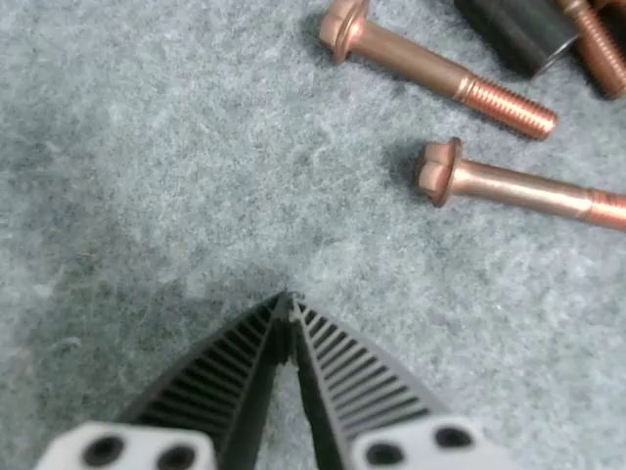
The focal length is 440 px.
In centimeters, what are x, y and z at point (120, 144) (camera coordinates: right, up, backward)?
(-6.4, 3.0, -14.8)

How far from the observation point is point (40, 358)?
0.146 metres

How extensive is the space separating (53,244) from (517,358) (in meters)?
0.150

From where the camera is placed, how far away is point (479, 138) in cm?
13.3

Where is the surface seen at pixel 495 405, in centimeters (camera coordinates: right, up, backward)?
(5.2, -4.9, -12.6)

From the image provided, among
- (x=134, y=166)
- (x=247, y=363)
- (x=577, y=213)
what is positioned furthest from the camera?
(x=134, y=166)

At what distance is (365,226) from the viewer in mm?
135

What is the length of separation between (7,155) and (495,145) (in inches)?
6.37

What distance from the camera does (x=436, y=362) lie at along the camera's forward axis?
129 millimetres

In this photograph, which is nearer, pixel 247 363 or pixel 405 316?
pixel 247 363

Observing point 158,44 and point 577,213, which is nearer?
point 577,213

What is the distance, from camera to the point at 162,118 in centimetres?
14.7

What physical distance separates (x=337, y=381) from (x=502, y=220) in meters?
0.072

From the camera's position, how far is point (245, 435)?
0.290 feet

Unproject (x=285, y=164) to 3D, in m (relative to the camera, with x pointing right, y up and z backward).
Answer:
(-0.009, 0.022, -0.140)

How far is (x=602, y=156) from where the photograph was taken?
0.423 ft

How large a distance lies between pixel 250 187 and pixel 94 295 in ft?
0.206

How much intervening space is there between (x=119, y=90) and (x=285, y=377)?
109 mm

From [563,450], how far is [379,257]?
0.074 metres

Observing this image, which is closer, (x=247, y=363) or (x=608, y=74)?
(x=247, y=363)

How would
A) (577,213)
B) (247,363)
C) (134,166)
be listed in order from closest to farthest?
1. (247,363)
2. (577,213)
3. (134,166)

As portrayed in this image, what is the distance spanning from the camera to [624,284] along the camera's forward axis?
0.124m

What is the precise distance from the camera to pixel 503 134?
0.133 m
